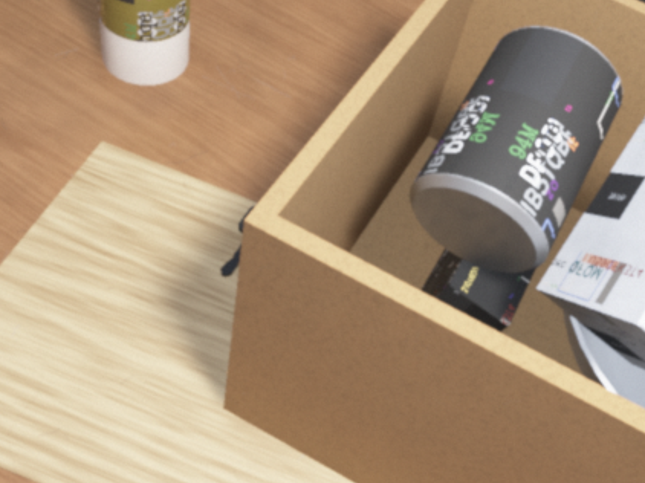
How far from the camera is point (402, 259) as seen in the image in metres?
0.567

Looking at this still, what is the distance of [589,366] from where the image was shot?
15.89 inches

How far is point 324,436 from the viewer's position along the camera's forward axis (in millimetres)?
460

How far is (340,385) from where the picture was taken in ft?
1.365

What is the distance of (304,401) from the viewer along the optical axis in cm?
44.4

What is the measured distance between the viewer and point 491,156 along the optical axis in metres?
0.402

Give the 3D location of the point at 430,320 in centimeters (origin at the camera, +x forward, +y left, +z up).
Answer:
(34.5, -4.2, -3.0)

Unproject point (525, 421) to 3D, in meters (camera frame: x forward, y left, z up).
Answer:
(0.361, -0.082, -0.073)

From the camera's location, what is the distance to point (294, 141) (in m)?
0.619

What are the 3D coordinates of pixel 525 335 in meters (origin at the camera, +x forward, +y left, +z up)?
(0.545, -0.125, -0.058)

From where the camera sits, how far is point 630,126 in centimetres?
53.9

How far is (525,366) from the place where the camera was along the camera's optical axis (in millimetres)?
337
